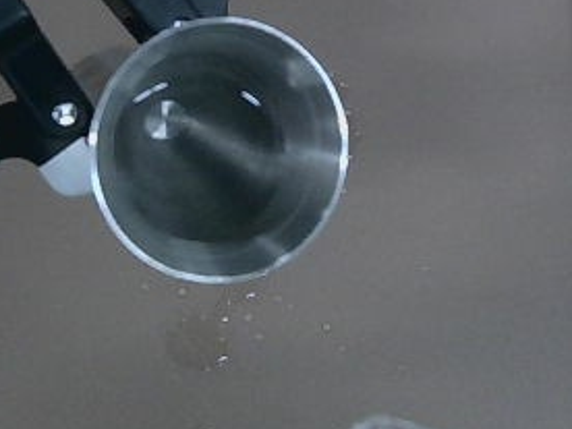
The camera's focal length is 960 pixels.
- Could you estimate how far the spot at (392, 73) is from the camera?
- About 16.3in
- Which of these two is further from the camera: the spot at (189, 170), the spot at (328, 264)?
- The spot at (328, 264)
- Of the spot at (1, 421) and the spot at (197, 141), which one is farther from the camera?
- The spot at (1, 421)
